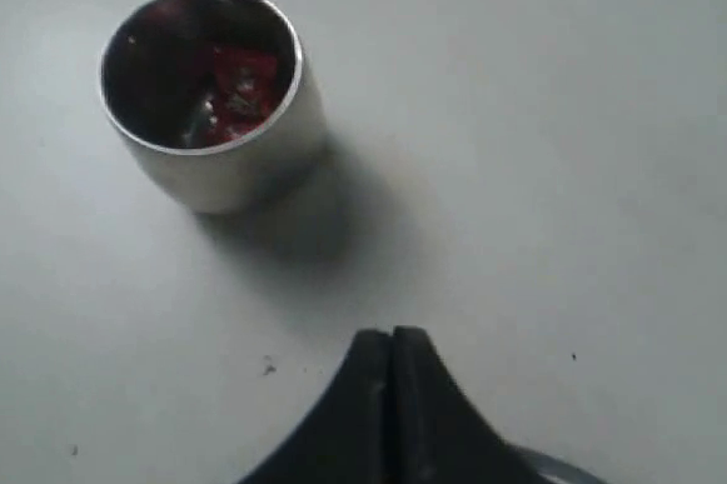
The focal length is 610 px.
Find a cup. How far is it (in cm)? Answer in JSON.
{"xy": [164, 88], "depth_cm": 24.2}
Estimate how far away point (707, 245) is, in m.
0.264
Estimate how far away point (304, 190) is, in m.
0.270
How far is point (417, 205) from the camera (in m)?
0.268
